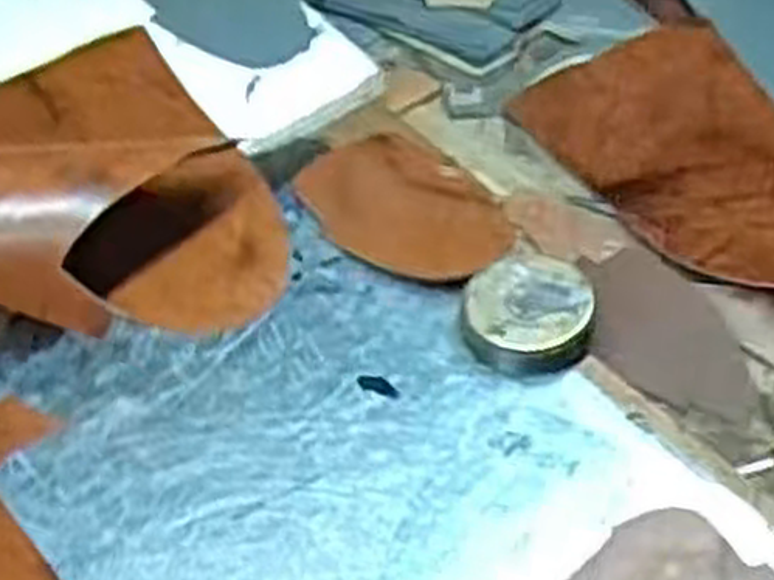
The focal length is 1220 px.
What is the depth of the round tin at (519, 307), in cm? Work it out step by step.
Edge pixels: (459, 314), (596, 314)
Physical span ≈ 8.2 cm
Apparent span = 596 - 459 = 137 px
Distance = focal length × physical span / apparent span = 1220 × 8.2 / 137 = 73.0 cm
